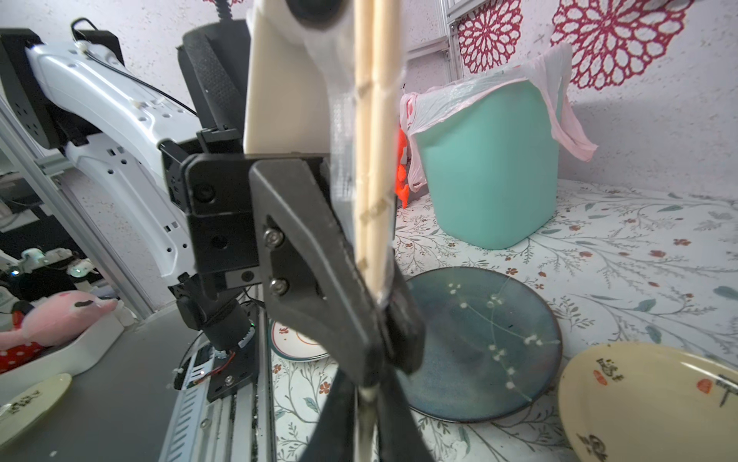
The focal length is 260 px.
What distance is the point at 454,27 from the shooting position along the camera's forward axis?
744 millimetres

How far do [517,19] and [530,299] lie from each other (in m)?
0.624

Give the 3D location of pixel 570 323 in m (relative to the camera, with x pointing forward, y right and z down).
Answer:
(0.300, 0.239, 0.106)

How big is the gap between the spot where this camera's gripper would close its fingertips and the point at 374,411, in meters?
0.022

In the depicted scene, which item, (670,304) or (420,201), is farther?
(420,201)

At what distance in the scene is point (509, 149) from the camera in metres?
0.372

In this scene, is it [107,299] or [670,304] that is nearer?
[670,304]

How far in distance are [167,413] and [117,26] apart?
67.8 cm

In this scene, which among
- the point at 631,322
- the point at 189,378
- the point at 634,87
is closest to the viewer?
the point at 631,322

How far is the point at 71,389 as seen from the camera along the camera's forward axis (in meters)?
0.482

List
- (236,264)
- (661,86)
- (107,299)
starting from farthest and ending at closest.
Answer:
(107,299)
(661,86)
(236,264)

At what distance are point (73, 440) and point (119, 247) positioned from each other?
367mm

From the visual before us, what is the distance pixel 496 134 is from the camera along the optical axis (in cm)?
36.1

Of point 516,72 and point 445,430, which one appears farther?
point 516,72

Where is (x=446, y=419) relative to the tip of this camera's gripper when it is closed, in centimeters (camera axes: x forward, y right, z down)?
(13.6, 7.2, 11.1)

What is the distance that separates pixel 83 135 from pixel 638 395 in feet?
1.996

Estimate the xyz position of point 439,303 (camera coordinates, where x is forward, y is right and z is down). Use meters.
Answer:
(0.373, 0.107, 0.103)

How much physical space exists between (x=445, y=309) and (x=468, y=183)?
0.628ft

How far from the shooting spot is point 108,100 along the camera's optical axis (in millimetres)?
247

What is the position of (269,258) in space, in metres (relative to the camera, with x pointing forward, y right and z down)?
(0.094, -0.035, 0.011)

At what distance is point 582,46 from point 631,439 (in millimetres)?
624

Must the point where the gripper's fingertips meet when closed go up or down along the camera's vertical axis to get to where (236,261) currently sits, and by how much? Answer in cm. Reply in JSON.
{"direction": "up", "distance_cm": 3.6}

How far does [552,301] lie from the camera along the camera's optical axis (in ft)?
1.096

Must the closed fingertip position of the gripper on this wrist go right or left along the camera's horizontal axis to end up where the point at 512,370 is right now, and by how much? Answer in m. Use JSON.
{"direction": "right", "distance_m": 0.149}

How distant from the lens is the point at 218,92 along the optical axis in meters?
0.159

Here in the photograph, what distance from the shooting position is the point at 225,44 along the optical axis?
0.491ft

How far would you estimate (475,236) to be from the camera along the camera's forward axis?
18.43 inches
